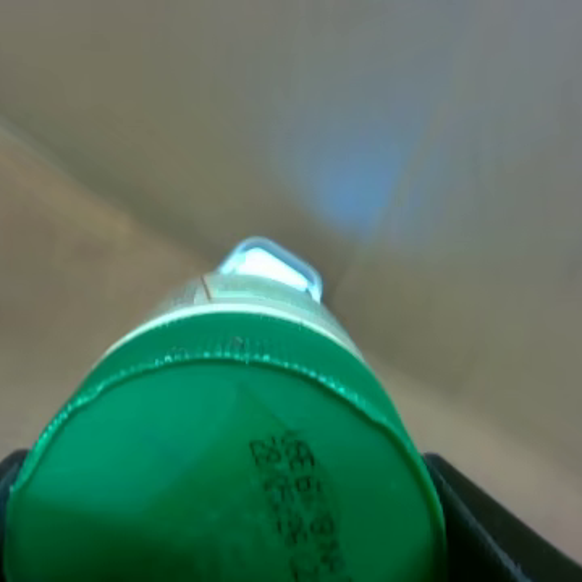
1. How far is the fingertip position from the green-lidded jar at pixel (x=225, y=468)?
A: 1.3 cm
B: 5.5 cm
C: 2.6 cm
C: 2.6 cm
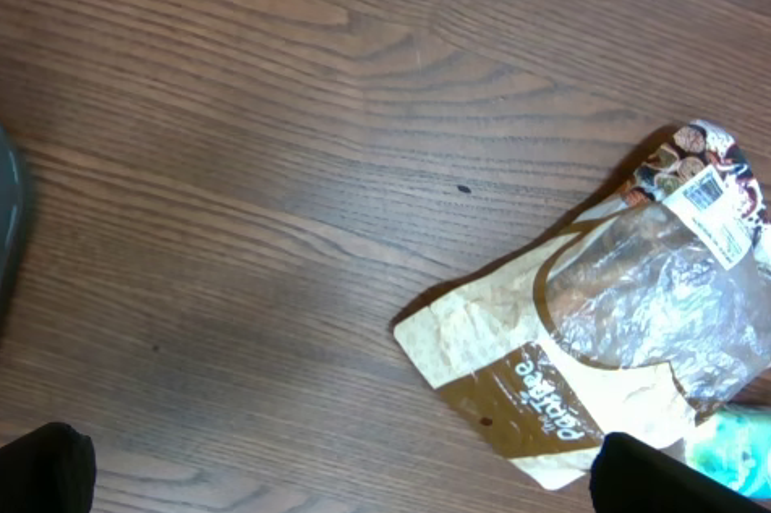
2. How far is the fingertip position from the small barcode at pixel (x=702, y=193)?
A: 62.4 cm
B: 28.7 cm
B: 28.7 cm
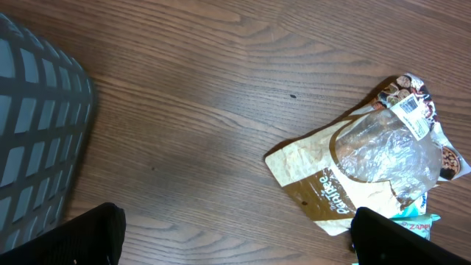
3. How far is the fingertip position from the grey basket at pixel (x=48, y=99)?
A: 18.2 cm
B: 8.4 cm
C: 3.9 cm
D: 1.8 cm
A: 18.2 cm
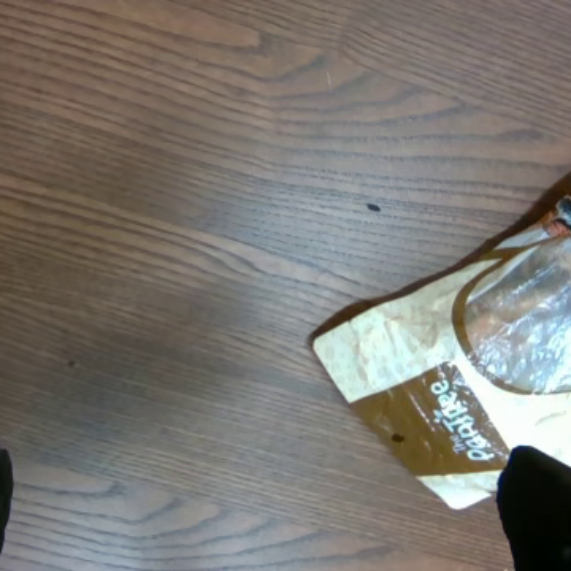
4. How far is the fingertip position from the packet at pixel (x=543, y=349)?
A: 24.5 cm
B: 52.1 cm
A: 24.5 cm
